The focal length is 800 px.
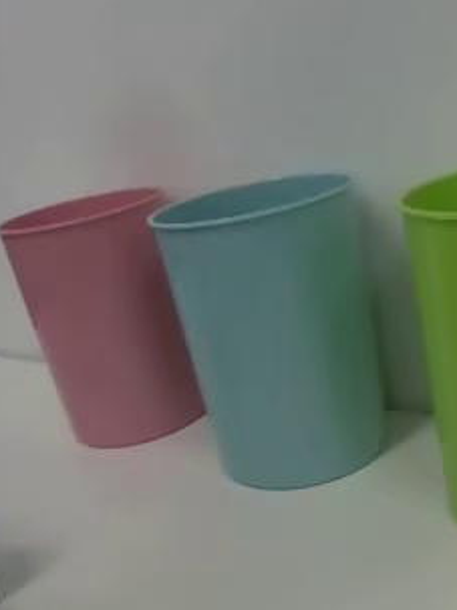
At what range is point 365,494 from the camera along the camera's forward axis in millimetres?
581

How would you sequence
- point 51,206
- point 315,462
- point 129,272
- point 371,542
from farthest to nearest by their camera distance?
point 51,206, point 129,272, point 315,462, point 371,542

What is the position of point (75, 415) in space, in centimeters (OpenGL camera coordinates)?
(-14.7, -10.8, -77.4)

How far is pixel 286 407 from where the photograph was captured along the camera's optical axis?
1.911 feet

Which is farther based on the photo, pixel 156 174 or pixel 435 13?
pixel 156 174

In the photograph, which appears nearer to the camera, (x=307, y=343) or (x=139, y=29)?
(x=307, y=343)

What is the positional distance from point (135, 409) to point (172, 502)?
0.135m

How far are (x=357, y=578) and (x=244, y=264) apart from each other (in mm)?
220

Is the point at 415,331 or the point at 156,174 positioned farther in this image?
the point at 156,174

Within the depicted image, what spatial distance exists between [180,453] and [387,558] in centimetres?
27.1

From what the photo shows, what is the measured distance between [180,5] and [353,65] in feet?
0.556

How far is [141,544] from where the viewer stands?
58.7cm

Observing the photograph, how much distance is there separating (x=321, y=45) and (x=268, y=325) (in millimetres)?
213

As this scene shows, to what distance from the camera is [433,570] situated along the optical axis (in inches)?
18.58

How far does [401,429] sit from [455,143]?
0.800ft

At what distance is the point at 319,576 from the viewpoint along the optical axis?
19.63 inches

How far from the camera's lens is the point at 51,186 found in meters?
0.884

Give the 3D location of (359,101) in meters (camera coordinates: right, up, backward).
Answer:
(0.097, 0.148, -0.601)

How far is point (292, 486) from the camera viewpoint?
609mm

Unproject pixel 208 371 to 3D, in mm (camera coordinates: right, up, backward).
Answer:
(-15, -51, -602)

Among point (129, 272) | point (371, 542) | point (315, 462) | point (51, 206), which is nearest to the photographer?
point (371, 542)

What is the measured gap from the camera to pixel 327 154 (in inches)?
25.11

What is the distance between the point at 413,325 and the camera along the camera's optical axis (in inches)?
25.79
